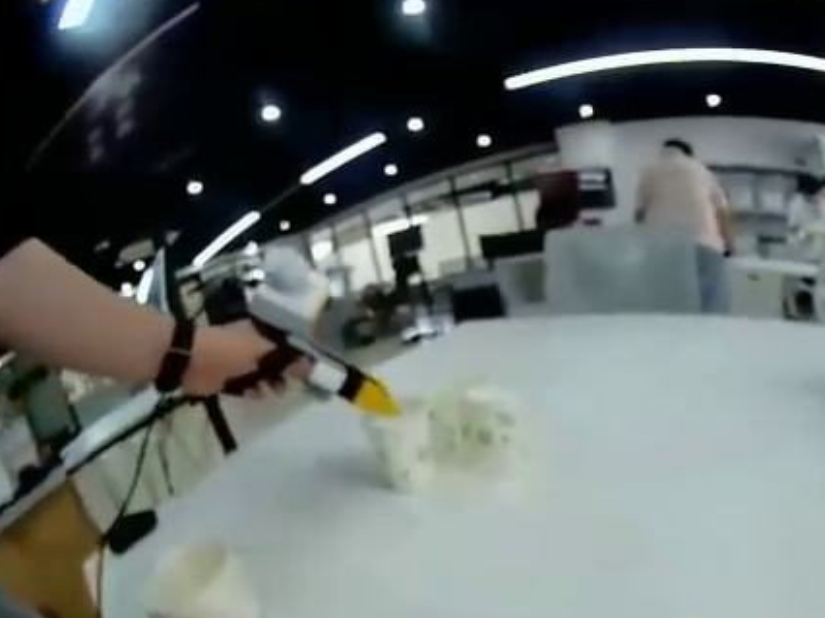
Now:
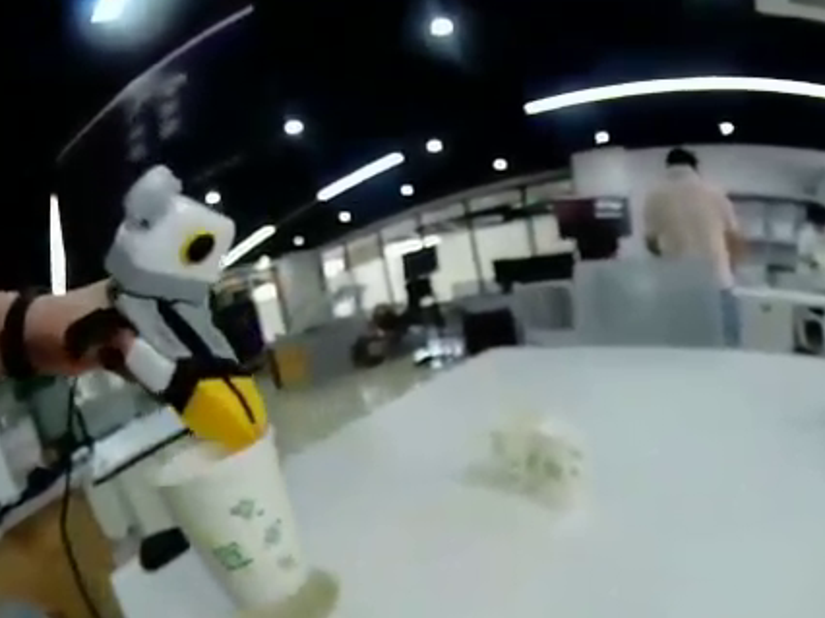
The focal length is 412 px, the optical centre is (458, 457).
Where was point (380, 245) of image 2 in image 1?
[367, 225]
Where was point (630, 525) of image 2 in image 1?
[568, 493]
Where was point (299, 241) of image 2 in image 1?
[285, 225]
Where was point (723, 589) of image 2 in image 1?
[661, 563]
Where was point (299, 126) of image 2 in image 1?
[276, 112]
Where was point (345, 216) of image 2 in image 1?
[330, 198]
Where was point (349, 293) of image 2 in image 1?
[337, 275]
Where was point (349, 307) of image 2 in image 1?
[337, 288]
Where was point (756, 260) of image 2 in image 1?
[743, 230]
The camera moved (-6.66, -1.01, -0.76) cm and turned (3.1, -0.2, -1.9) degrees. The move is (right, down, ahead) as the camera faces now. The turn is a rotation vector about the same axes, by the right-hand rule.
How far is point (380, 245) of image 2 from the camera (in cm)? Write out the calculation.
In image 1: (367, 225)
Lens distortion: too large to triangulate
Depth by eye ≈ 504.4 cm
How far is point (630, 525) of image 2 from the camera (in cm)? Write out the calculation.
In image 1: (568, 493)
Lens distortion: too large to triangulate
Depth by eye ≈ 37.2 cm
